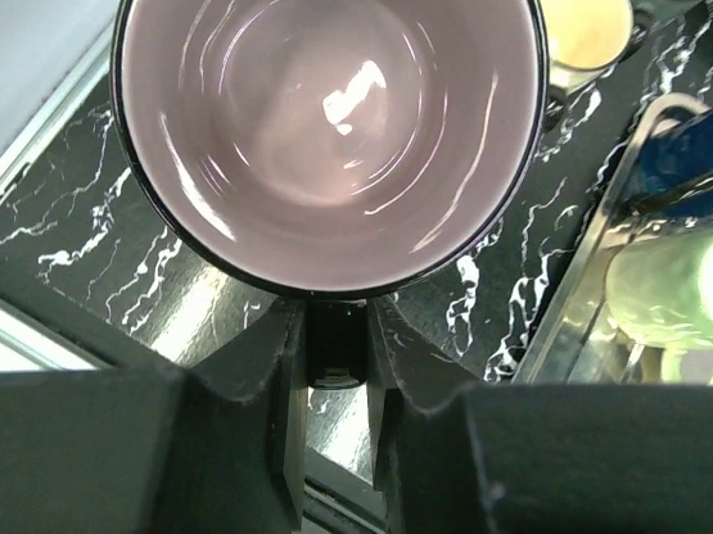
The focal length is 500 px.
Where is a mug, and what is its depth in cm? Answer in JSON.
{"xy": [328, 111], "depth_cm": 13.9}
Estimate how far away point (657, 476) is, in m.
0.03
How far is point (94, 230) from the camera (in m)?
0.36
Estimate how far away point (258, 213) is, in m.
0.13
